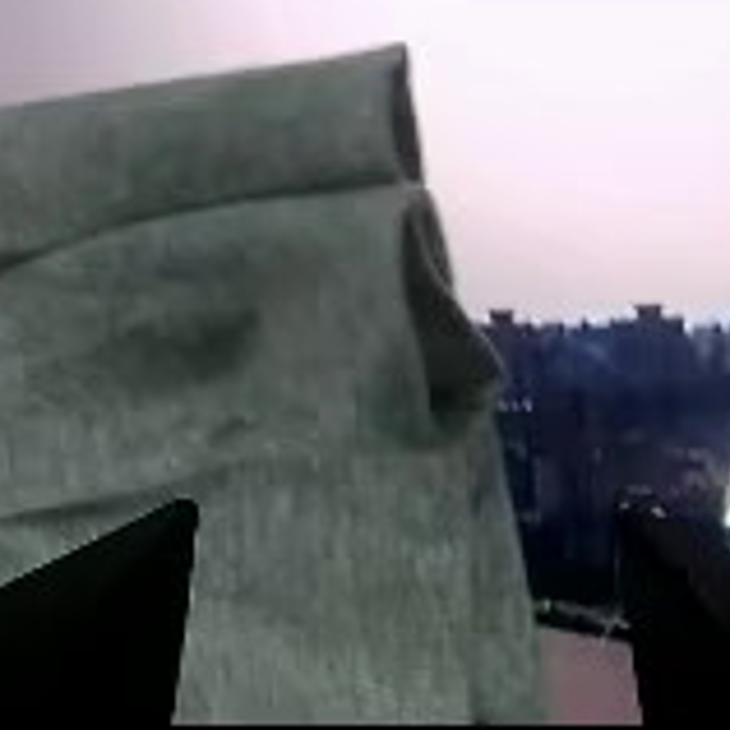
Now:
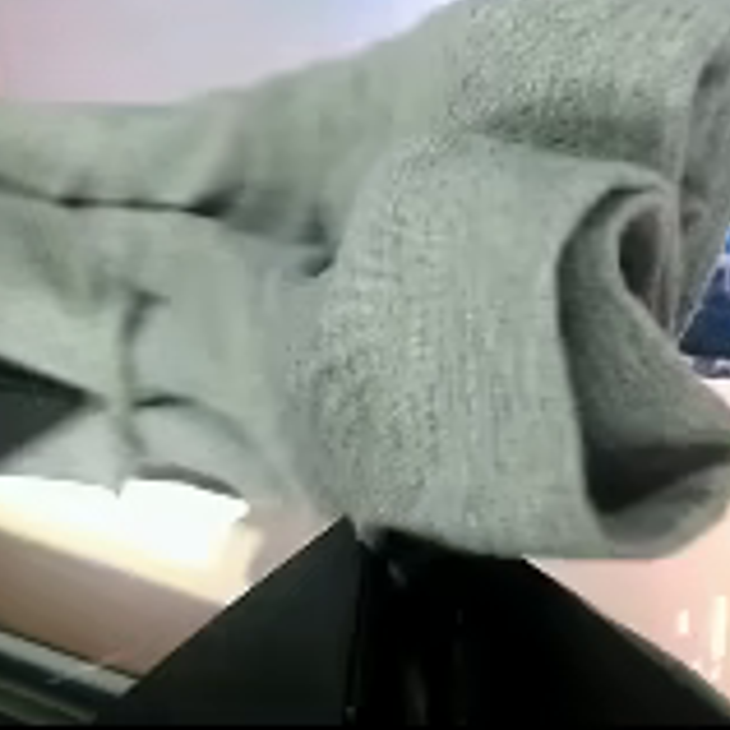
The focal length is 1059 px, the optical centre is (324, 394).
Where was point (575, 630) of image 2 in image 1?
on the gripper
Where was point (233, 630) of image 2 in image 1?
on the gripper
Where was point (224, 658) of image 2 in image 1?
on the gripper
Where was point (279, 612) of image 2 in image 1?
on the gripper
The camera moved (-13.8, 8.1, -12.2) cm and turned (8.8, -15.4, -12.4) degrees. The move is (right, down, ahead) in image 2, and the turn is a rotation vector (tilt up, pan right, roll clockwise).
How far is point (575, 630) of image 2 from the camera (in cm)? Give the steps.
In image 1: it moves with the camera, so can't triangulate
Depth ≈ 12.6 cm
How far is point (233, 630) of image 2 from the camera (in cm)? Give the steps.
In image 1: it moves with the camera, so can't triangulate
Depth ≈ 12.3 cm
